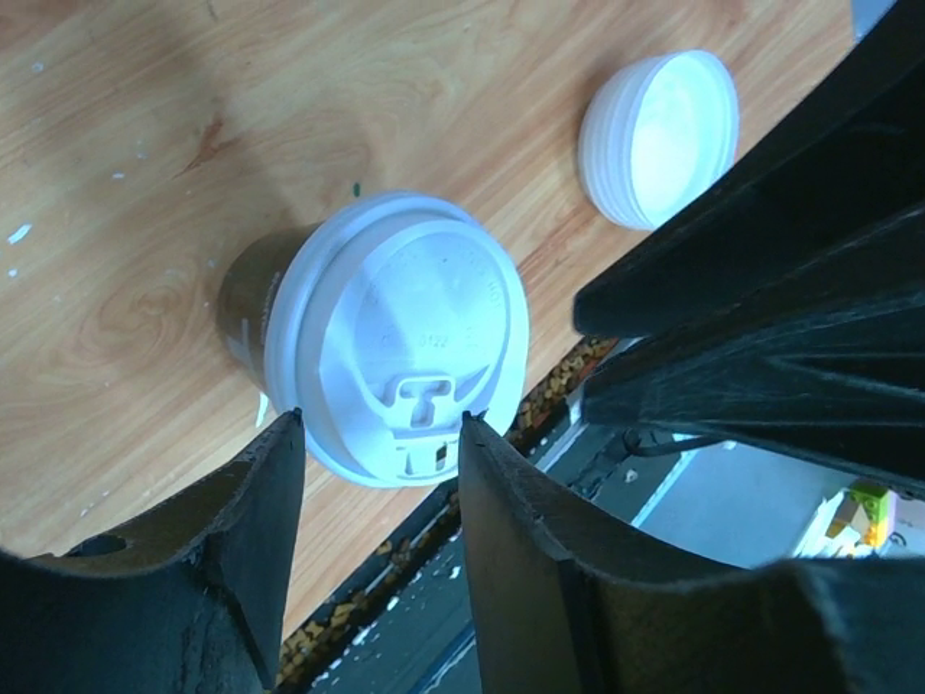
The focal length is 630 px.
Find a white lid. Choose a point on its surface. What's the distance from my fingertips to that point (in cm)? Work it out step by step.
Where the fingertips would meet: pixel (380, 426), depth ≈ 14.9 cm
White lid: pixel (658, 130), depth ≈ 33.0 cm
Ahead = object depth - fingertip depth = 33.0 - 14.9 = 18.1 cm
Right of the fingertips ≈ 14.6 cm
Down from the fingertips ≈ -13.6 cm
Straight-line distance = sqrt(ahead^2 + right^2 + down^2) = sqrt(18.1^2 + 14.6^2 + (-13.6)^2) = 26.9 cm
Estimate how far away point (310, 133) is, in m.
0.258
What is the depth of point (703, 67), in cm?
32.0
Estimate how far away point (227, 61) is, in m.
0.234
